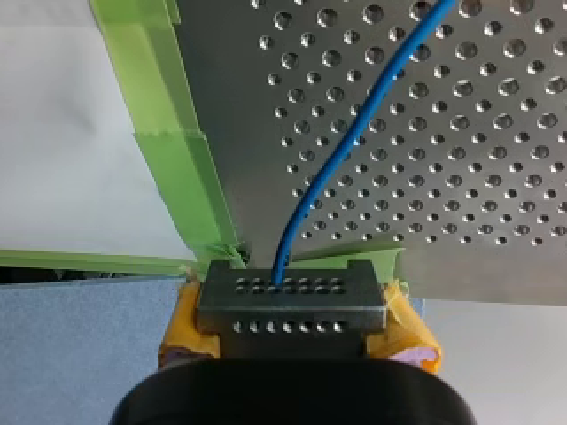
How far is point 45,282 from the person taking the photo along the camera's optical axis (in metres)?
0.465

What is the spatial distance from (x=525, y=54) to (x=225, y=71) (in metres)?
0.141

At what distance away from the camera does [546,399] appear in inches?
22.60

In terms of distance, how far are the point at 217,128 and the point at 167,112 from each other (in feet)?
0.095

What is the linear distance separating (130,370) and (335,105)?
35.4cm

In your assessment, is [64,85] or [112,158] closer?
[64,85]

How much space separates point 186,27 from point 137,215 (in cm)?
16.2

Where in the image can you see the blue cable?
(346, 140)

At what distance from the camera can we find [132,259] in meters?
0.430

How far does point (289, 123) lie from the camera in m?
0.293

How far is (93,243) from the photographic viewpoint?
42.0cm

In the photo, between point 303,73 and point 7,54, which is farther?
point 7,54

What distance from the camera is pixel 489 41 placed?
9.42 inches

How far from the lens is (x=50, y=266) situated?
1.501 feet

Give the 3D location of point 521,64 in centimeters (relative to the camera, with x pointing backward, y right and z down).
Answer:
(-24.4, 10.8, -6.7)

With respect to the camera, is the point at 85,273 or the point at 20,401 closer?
the point at 85,273

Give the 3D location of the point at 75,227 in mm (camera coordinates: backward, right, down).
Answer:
(-409, -160, 12)

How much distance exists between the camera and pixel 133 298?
457 millimetres
